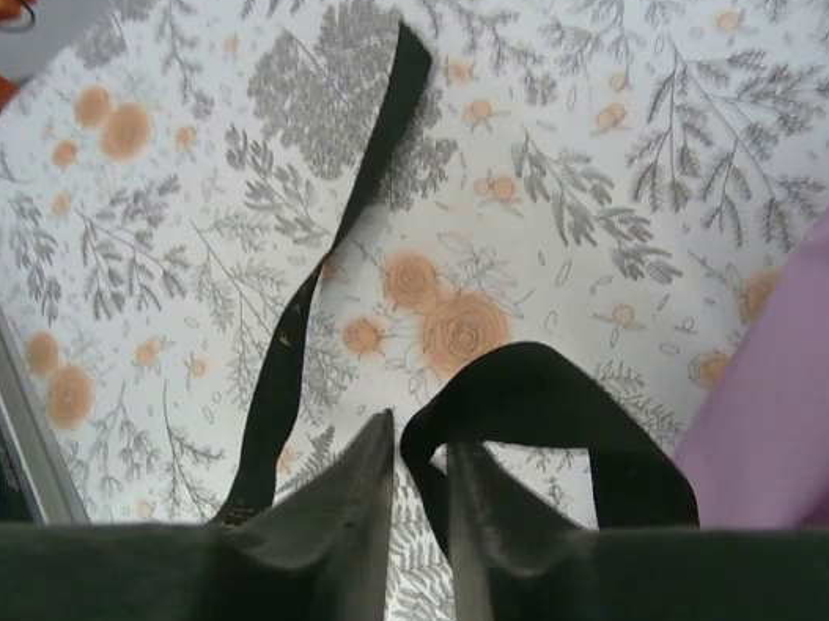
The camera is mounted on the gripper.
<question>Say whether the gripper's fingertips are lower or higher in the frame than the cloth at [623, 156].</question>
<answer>In the frame, the gripper's fingertips appear lower than the cloth at [623, 156].</answer>
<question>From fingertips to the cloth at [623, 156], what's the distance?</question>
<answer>Close to 21.3 cm.</answer>
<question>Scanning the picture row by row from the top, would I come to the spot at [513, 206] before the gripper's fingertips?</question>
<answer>Yes.</answer>
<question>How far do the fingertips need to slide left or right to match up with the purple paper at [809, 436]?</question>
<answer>Just about 13.3 cm to the right.</answer>
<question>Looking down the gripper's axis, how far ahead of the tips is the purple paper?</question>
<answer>Something like 3.2 cm.</answer>
